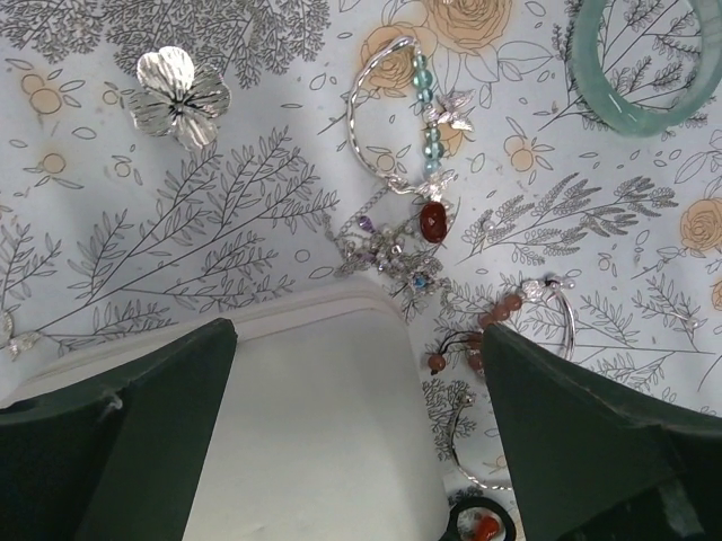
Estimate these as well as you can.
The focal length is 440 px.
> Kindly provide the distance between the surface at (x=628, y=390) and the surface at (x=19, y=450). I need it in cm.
10.6 cm
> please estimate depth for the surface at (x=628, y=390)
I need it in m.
0.090 m
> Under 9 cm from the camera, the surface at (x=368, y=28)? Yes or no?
No
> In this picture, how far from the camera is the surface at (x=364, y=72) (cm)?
18.4 cm
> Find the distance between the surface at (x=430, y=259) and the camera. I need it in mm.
203 mm
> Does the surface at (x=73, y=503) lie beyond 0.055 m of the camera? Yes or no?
Yes
